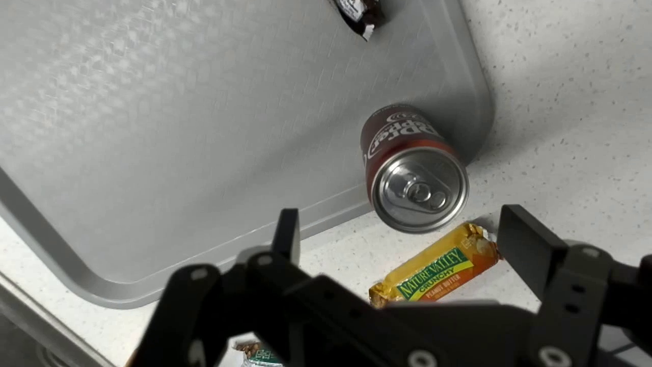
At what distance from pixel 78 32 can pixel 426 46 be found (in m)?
0.261

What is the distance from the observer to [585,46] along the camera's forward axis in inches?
10.72

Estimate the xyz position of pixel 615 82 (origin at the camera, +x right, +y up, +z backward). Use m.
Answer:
(0.217, 0.073, -0.281)

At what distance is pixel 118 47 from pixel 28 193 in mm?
167

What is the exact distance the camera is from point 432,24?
0.267m

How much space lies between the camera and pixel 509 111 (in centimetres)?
29.2

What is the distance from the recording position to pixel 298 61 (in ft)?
0.924

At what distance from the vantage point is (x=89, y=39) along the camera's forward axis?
0.282 metres

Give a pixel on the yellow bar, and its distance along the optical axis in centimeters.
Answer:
[438, 265], 32.4 centimeters

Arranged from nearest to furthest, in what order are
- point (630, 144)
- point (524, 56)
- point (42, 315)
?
point (524, 56)
point (630, 144)
point (42, 315)

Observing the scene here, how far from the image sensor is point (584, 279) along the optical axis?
0.093 metres

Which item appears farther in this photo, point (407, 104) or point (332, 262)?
point (332, 262)

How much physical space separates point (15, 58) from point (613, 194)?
1.638ft

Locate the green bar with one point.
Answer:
[264, 355]

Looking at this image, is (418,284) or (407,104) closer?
(407,104)

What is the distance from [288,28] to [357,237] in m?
0.188

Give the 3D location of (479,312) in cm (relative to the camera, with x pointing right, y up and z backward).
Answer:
(3.7, -3.3, -9.1)

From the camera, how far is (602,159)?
0.306 m

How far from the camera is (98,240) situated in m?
0.353
